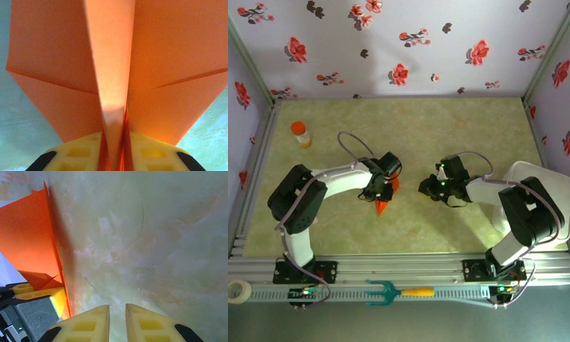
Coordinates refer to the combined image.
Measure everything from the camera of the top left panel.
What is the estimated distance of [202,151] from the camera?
102 mm

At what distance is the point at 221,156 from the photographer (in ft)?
0.340

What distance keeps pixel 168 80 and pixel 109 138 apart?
0.142 ft

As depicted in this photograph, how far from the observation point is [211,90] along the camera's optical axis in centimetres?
7.8

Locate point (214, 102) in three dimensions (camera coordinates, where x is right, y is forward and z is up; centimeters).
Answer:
(6.4, 8.9, -1.1)

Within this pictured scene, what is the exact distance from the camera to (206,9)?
2.65 inches

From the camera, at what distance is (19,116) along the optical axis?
86mm

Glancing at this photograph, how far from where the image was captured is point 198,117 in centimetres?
8.4

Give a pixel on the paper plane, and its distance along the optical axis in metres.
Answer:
[64, 64], 0.074 metres

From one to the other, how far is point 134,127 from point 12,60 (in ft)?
0.254

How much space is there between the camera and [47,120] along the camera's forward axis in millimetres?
84

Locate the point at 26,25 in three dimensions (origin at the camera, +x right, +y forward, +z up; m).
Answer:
(-0.044, 0.069, 0.030)

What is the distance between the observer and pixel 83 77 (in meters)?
0.075

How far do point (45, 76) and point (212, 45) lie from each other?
0.089 m

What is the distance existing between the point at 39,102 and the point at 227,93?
115 mm

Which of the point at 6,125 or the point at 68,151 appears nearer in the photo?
the point at 68,151
